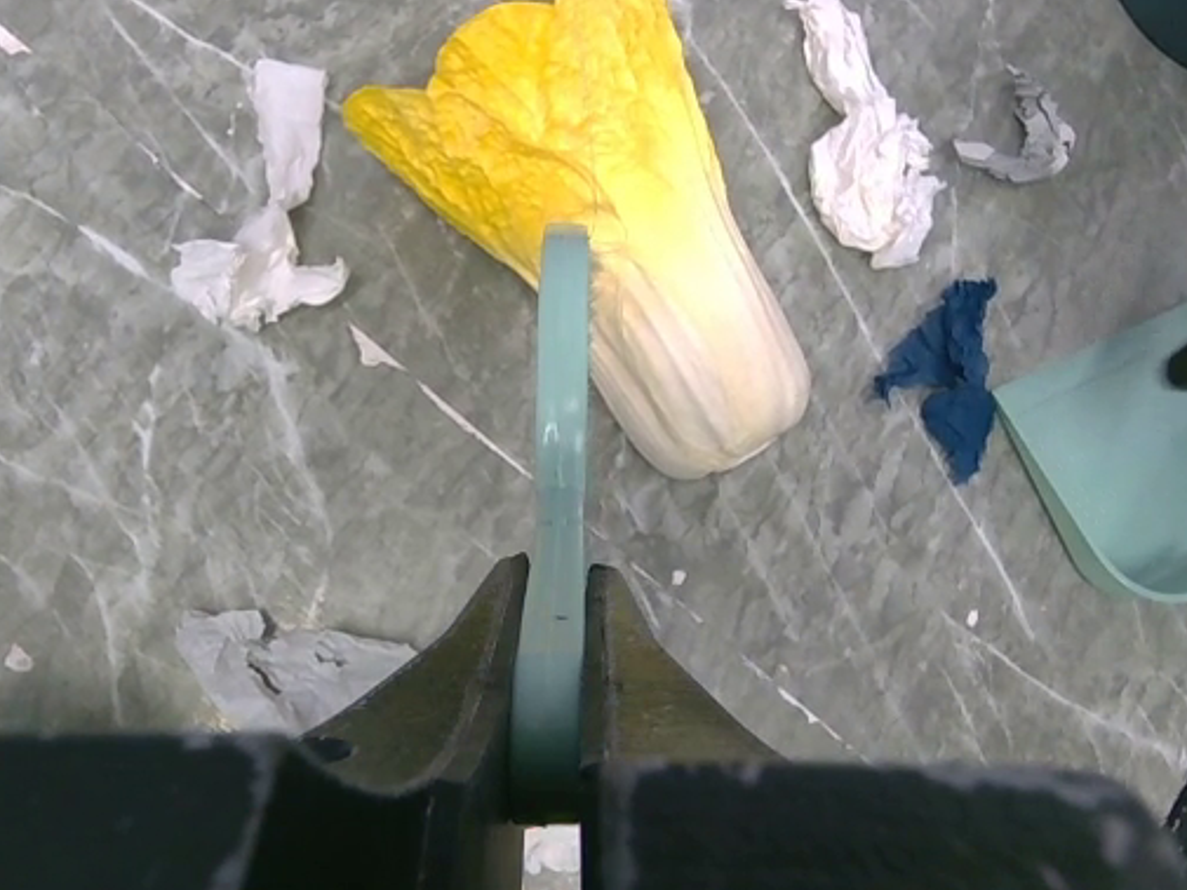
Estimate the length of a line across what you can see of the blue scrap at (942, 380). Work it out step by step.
Real span ≈ 5.5 cm
Endpoints: (875, 379), (986, 381)
Span in the image = sqrt((986 - 875)^2 + (381 - 379)^2) = 111 px
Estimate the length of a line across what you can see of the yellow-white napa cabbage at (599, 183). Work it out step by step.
Real span ≈ 18.3 cm
Endpoints: (478, 14), (779, 434)
Span in the image = sqrt((779 - 478)^2 + (434 - 14)^2) = 517 px
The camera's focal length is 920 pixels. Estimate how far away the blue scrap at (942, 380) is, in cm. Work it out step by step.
Distance from the camera = focal length * real span / span in the image = 920 * 5.5 / 111 = 45.6 cm
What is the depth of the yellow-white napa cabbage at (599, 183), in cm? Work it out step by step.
Distance from the camera = focal length * real span / span in the image = 920 * 18.3 / 517 = 32.6 cm
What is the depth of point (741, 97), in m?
0.446
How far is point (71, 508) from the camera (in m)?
0.352
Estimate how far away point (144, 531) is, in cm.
35.6
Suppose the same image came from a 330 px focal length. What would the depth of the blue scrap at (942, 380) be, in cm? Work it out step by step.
Distance from the camera = focal length * real span / span in the image = 330 * 5.5 / 111 = 16.4 cm
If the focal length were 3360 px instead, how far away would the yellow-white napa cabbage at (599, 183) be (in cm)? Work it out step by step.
Distance from the camera = focal length * real span / span in the image = 3360 * 18.3 / 517 = 118.9 cm
